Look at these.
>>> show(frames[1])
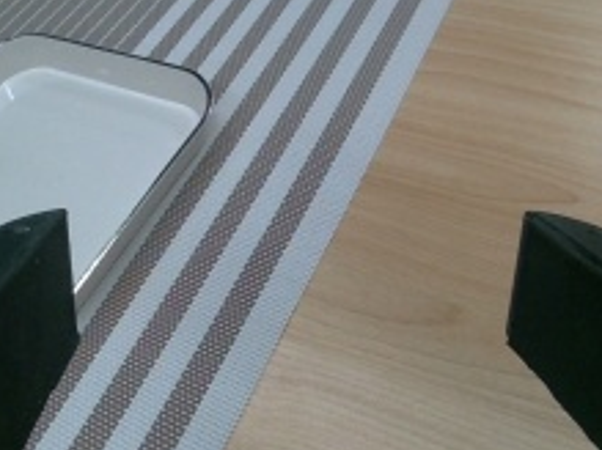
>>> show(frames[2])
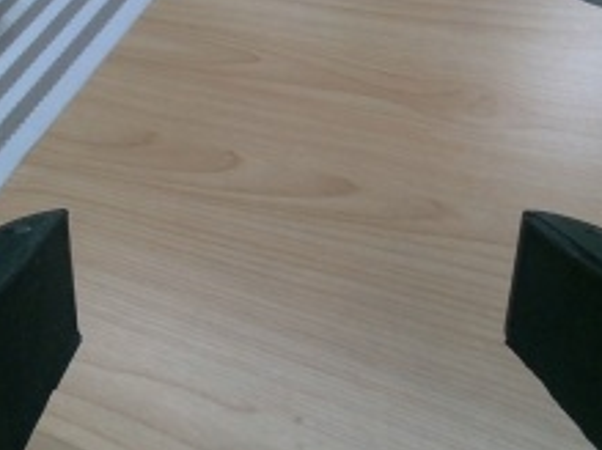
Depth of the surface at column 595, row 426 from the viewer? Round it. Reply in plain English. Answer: Estimated at 8 cm.
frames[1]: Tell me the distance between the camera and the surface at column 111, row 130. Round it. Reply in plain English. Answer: 28 cm from the camera.
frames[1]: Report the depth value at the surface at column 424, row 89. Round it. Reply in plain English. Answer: About 27 cm.
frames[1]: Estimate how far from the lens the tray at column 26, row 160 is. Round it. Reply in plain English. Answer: I'd say 28 cm.
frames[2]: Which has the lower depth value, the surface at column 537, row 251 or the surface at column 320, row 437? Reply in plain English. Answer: The surface at column 537, row 251 is nearer.
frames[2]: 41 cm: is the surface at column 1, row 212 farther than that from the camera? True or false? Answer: False
